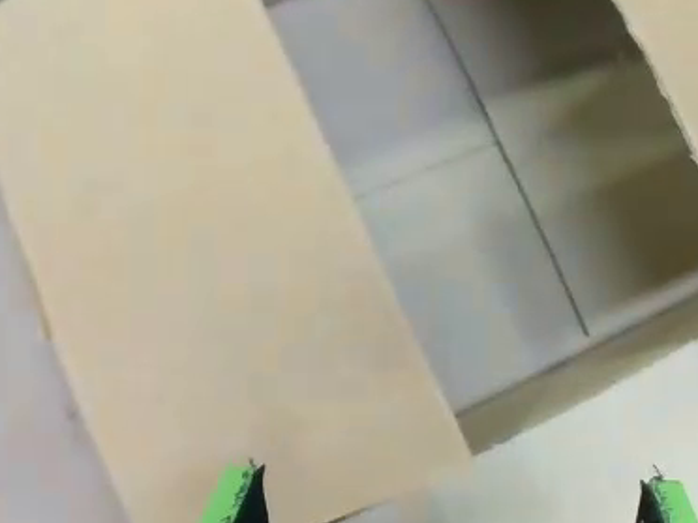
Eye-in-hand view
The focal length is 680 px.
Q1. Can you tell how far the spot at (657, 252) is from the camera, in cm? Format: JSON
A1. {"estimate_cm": 35.0}

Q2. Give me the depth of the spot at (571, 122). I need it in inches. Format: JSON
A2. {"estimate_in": 14.4}

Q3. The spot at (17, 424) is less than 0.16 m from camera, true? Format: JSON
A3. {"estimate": false}

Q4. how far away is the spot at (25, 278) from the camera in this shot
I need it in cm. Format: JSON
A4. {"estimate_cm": 35.3}

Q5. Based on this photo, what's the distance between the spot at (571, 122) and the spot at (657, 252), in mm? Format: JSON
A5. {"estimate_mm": 88}

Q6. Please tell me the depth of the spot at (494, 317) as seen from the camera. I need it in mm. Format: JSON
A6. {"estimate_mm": 343}

